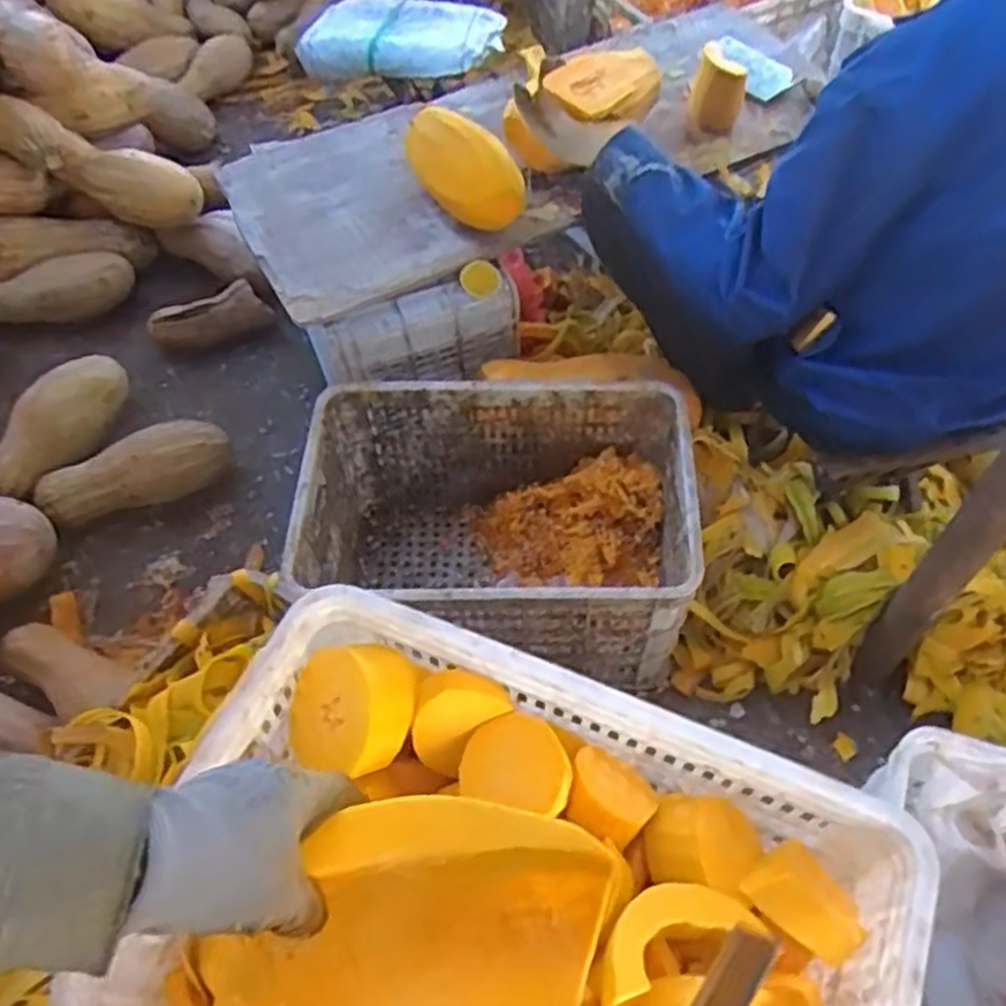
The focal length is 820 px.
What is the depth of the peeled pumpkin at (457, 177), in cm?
126.8
